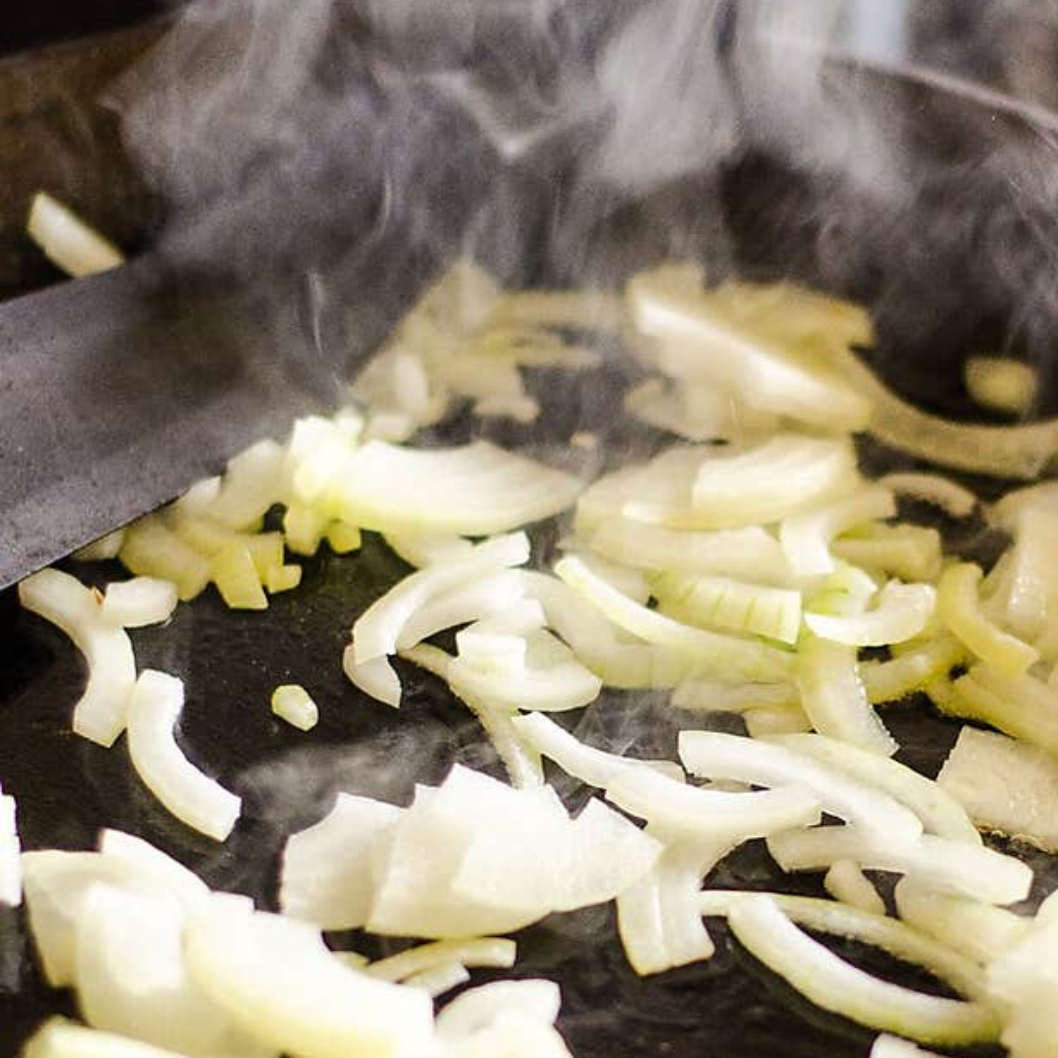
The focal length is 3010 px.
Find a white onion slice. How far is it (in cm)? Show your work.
Position in the image: (846, 976)
Edge pixels: (705, 903), (991, 1039)
Size in pixels = √((991 − 705)² + (1039 − 903)²) = 317 px
Real size ≈ 5.4 cm
Distance from the camera = focal length × real size ÷ size in pixels = 3010 × 5.4 ÷ 317 = 51.3 cm
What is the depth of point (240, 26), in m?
0.670
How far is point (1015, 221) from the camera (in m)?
0.670
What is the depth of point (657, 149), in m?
0.687
